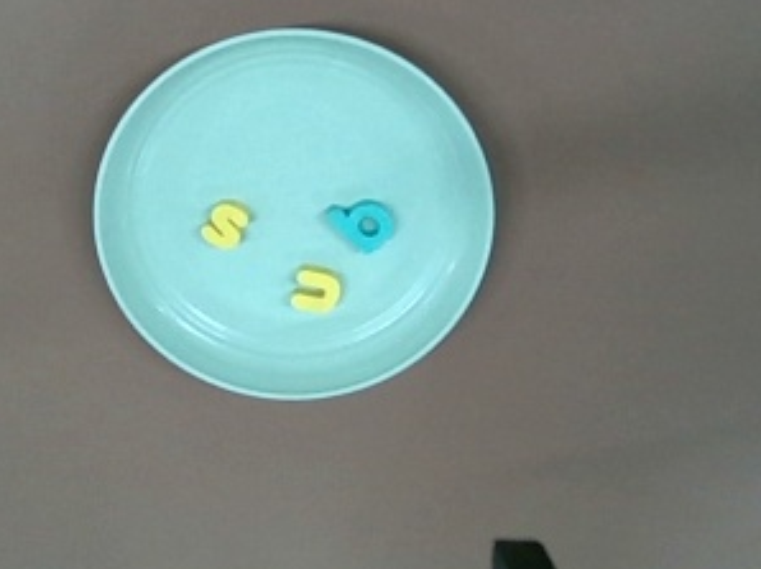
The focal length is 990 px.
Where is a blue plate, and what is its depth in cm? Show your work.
Location: (297, 128)
Opposite edges: (95, 215), (494, 215)
Apparent size = 494 - 95 = 399 px
Physical size ~ 19.9 cm
Distance from the camera = focal length * physical size / apparent size = 990 * 19.9 / 399 = 49.4 cm
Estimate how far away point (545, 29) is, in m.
0.479
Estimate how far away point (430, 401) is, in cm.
55.6
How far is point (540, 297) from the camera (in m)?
0.530
